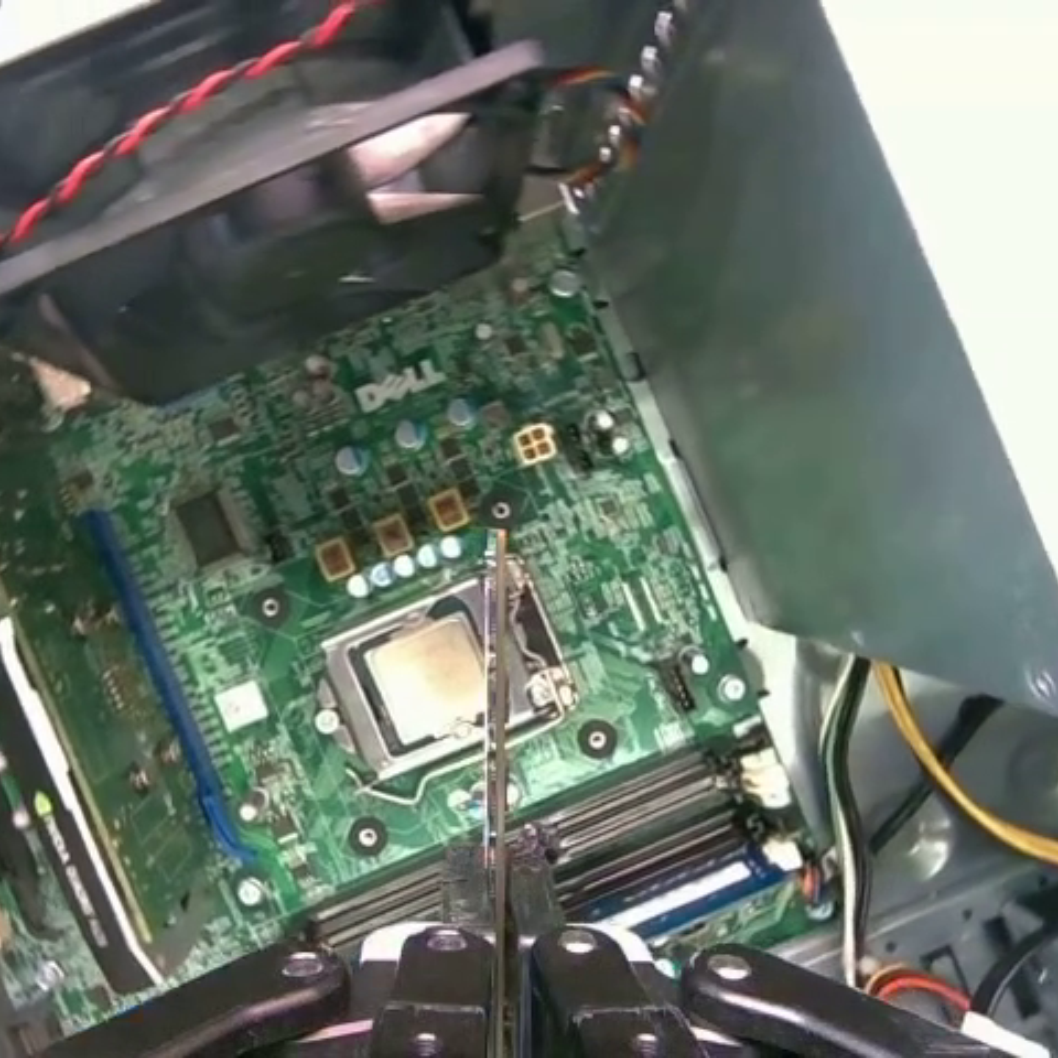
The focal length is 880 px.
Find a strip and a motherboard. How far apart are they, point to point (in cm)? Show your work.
Strip: pixel (98, 523), depth ≈ 25.5 cm
Motherboard: pixel (170, 640), depth ≈ 26.4 cm
Difference across the image ≈ 4.0 cm
Depth difference = 26.4 - 25.5 = 0.9 cm
Straight-line distance = √(difference across the image² + depth difference²) = √(4.0² + 0.9²) = 4.1 cm
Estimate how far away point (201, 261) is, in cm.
15.2
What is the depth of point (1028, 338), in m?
0.122
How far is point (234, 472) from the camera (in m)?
0.264
